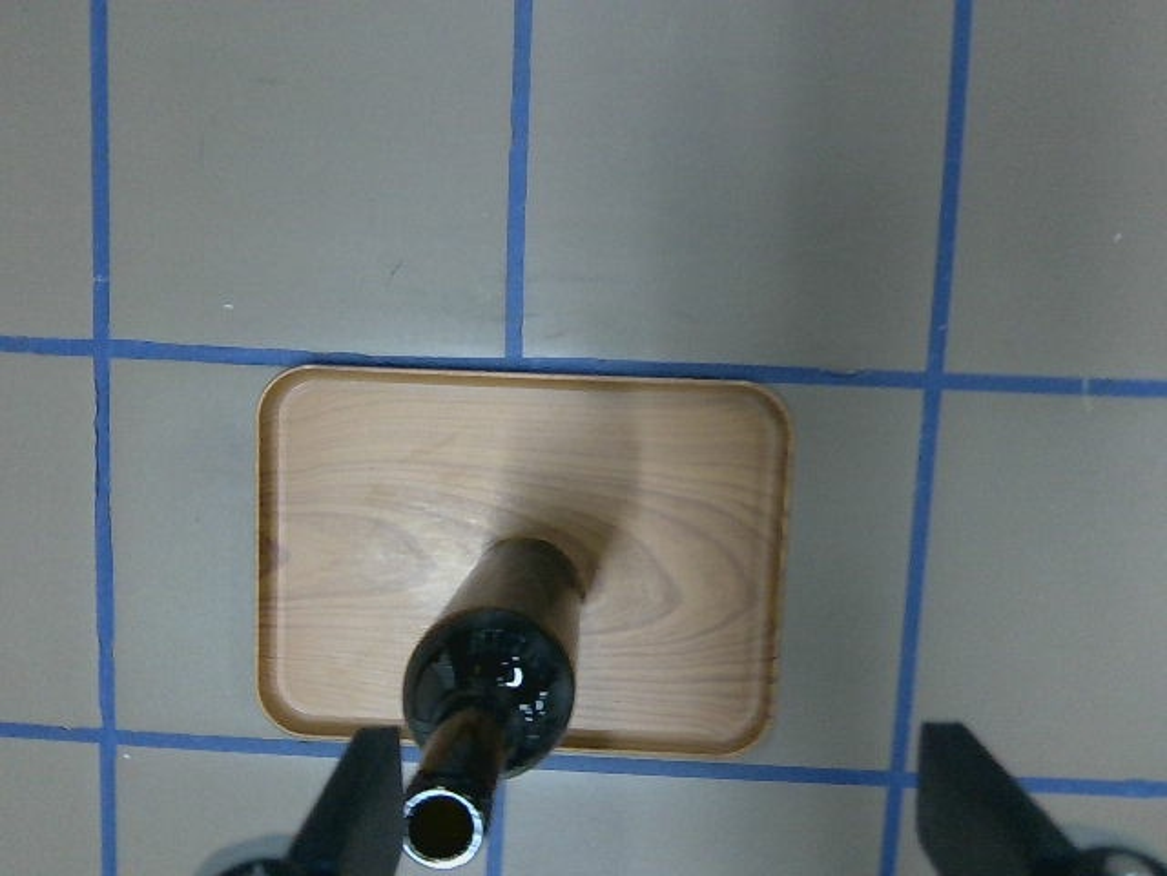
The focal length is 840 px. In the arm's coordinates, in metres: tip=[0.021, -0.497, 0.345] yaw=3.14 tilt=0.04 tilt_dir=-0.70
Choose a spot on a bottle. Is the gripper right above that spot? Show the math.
Bottle: at (487, 698)
Where the gripper would land: (627, 491)
Gap right in the picture ≈ -0.057 m
Gap up in the picture ≈ -0.055 m
Picture right, in the arm's axes = (cos(yaw), sin(yaw)) = (cos(3.14), sin(3.14)) = (-1.000, 0.002)
Picture up, in the arm's axes = (-sin(yaw), cos(yaw)) = (-0.002, -1.000)
Move = gap right · picture right + gap up · picture up = -0.057 · (-1.000, 0.002) + (-0.055) · (-0.002, -1.000) = (0.057, 0.055) m
Goal = tip + move = (0.021, -0.497) + (0.057, 0.055) = (0.078, -0.442) m
Distance to move = √(0.057² + 0.055²) = 0.079 m
Lined up (within 0.02 m)? 0.079 ≥ 0.02, so no
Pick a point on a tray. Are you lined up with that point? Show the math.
Tray: at (394, 473)
Where the gripper would land: (627, 491)
Gap right in the picture ≈ -0.138 m
Gap up in the picture ≈ 0.012 m
Picture right, in the arm's axes = (cos(yaw), sin(yaw)) = (cos(3.14), sin(3.14)) = (-1.000, 0.002)
Picture up, in the arm's axes = (-sin(yaw), cos(yaw)) = (-0.002, -1.000)
Move = gap right · picture right + gap up · picture up = -0.138 · (-1.000, 0.002) + 0.012 · (-0.002, -1.000) = (0.138, -0.012) m
Goal = tip + move = (0.021, -0.497) + (0.138, -0.012) = (0.159, -0.509) m
Distance to move = √(0.138² + (-0.012)²) = 0.139 m
Lined up (within 0.02 m)? 0.139 ≥ 0.02, so no
